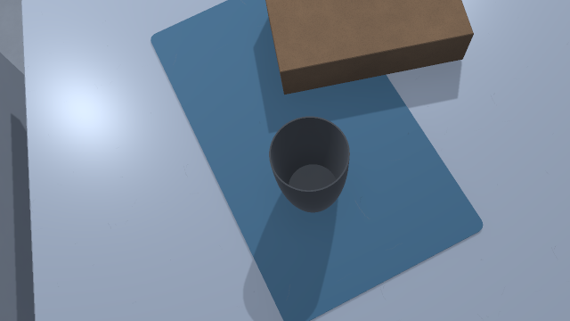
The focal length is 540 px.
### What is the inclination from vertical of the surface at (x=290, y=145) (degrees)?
approximately 3°

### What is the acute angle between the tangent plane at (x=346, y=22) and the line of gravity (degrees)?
approximately 90°

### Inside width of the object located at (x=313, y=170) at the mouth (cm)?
approximately 7.1 centimetres

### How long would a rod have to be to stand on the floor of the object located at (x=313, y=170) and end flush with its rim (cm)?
approximately 10.4 centimetres

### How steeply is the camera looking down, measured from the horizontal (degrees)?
approximately 69°

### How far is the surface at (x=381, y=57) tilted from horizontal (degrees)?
approximately 90°

